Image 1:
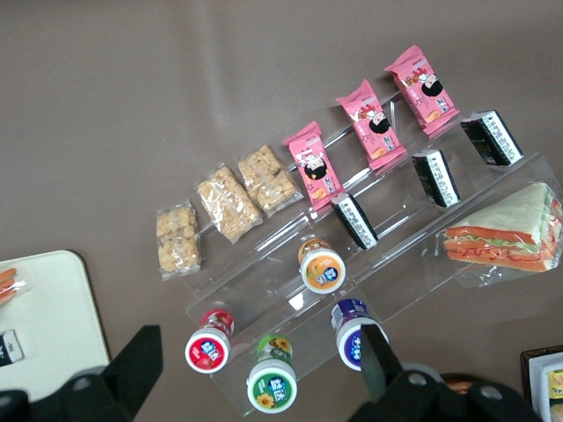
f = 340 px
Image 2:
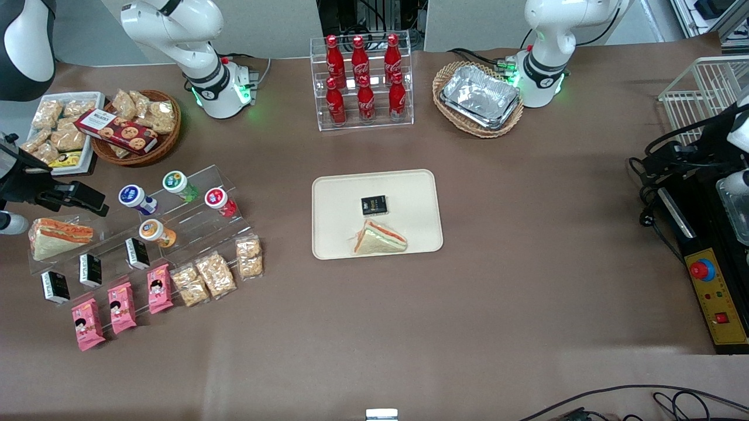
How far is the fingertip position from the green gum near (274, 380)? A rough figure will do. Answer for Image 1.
25 cm

